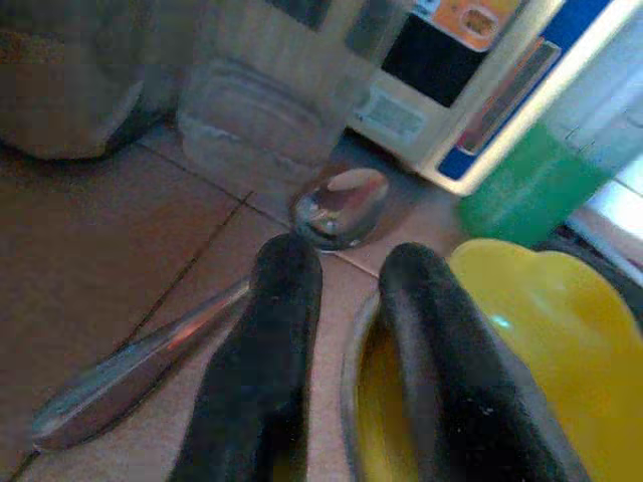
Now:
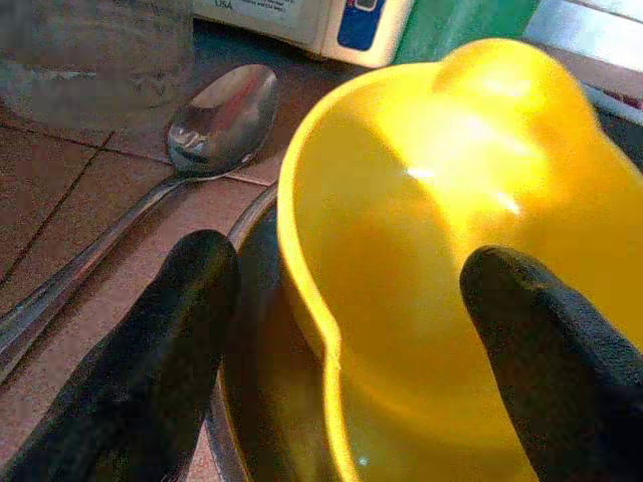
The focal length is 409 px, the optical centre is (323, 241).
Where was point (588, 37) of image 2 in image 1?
[616, 207]
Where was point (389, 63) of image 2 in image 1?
[468, 195]
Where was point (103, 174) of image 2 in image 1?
[242, 224]
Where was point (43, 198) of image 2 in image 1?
[198, 232]
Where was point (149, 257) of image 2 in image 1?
hidden
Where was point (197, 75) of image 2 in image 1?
[320, 162]
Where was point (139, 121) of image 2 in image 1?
[275, 188]
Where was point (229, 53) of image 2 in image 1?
[344, 149]
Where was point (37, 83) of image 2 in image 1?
[217, 143]
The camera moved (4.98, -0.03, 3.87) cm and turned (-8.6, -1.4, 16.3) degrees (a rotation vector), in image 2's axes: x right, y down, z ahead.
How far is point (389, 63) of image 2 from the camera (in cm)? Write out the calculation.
In image 1: (468, 195)
Lens distortion: small
Corrected for the turn = (468, 195) rotated by (8.6, 1.4, -16.3) degrees = (456, 89)
Shift in x = 456 - 389 = 67 px
Pixels from centre = 456 - 323 = 133 px
Depth = (focal length * move right - pixels from centre * move ahead) / shift = (409 * 4.98 - 133 * 3.87) / 67 = (2036.82 - 514.71) / 67 = 1522.11 / 67 = 22.7 cm
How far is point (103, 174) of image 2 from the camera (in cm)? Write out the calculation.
In image 1: (242, 224)
Lens distortion: small
Corrected for the turn = (242, 224) rotated by (8.6, 1.4, -16.3) degrees = (241, 185)
Shift in x = 241 - 103 = 138 px
Pixels from centre = 241 - 323 = -82 px
Depth = (focal length * move right - pixels from centre * move ahead) / shift = (409 * 4.98 - (-82) * 3.87) / 138 = (2036.82 - (-317.34)) / 138 = 2354.16 / 138 = 17.1 cm
